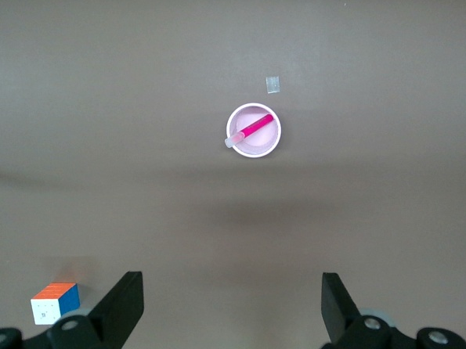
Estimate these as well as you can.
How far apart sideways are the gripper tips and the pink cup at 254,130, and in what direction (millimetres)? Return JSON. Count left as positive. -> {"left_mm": -12}
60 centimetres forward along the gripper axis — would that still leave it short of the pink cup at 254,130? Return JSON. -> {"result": false}
